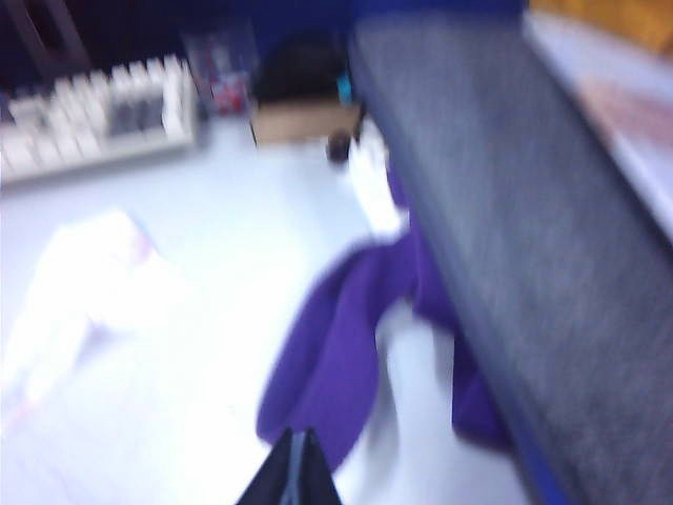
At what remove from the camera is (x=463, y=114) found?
30.0 cm

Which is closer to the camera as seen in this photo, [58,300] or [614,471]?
[614,471]

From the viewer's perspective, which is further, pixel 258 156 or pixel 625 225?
pixel 258 156

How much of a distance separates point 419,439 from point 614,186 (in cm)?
16.4

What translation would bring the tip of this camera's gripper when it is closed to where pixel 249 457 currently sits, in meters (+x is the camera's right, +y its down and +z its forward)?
(-0.036, 0.064, 0.139)

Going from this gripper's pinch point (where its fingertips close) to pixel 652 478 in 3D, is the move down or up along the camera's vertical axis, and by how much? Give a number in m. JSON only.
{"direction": "down", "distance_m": 0.034}

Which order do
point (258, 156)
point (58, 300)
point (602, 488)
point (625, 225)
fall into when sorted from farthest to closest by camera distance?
point (258, 156) > point (58, 300) > point (625, 225) > point (602, 488)

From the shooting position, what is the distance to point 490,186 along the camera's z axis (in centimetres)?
25.4

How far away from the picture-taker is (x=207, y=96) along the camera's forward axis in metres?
0.547

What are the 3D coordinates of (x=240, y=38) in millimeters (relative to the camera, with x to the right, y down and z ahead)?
(-112, -232, 524)

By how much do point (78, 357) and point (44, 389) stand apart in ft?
0.083

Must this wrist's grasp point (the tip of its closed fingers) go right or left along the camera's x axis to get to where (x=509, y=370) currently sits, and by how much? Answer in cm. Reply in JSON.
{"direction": "right", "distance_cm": 7.3}

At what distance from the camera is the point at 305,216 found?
391 millimetres

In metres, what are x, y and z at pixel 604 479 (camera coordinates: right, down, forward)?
(0.083, 0.072, 0.152)

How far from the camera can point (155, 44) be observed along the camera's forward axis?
588mm

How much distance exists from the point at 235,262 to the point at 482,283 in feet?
0.656

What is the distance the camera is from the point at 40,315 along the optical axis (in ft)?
1.079

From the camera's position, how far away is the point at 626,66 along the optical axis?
30.9 cm

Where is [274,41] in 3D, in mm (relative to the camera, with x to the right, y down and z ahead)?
(-83, -256, 588)

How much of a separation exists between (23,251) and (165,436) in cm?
24.0

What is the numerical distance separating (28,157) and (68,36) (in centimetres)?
17.4

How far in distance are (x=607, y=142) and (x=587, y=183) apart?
0.098ft

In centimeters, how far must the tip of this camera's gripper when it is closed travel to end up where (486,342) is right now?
12.4

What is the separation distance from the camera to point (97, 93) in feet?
1.697

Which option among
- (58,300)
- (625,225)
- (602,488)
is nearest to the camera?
(602,488)

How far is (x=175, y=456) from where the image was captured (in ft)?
0.785

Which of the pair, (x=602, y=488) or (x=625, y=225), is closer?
(x=602, y=488)
